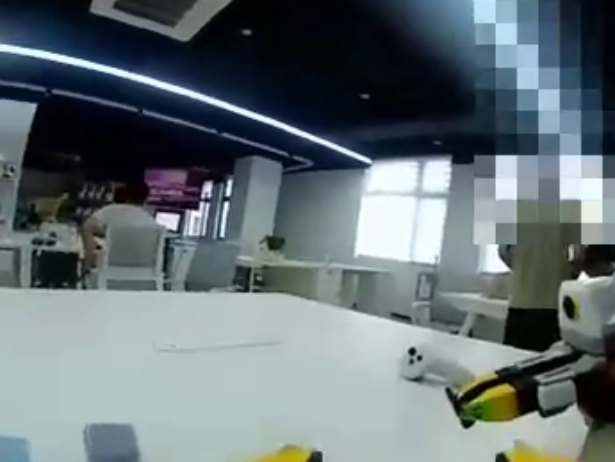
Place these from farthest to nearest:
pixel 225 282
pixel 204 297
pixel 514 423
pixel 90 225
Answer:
pixel 225 282 → pixel 90 225 → pixel 204 297 → pixel 514 423

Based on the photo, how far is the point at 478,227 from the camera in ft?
14.548

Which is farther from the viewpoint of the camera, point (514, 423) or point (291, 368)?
point (291, 368)

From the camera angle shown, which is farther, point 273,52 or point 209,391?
point 273,52

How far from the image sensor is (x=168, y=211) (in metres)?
3.283

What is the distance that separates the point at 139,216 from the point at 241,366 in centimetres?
221.4

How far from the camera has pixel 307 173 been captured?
6.654 meters

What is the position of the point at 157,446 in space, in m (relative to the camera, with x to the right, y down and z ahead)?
(-0.151, 0.186, 0.287)

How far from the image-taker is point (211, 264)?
3.101 m

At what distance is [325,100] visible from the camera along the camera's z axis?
4.072 metres

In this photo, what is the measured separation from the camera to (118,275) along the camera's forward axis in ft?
7.768

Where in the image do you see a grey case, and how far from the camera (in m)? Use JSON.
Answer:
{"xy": [111, 446], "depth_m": 0.236}

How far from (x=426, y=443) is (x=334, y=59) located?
3315mm

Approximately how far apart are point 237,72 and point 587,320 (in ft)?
12.482

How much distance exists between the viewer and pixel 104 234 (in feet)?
7.535

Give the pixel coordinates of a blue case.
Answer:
[4,459]

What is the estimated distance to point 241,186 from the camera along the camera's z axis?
6.509m

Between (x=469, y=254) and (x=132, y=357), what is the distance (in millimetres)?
4545

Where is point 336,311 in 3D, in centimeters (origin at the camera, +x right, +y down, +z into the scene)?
(8.8, 25.5, 117.8)
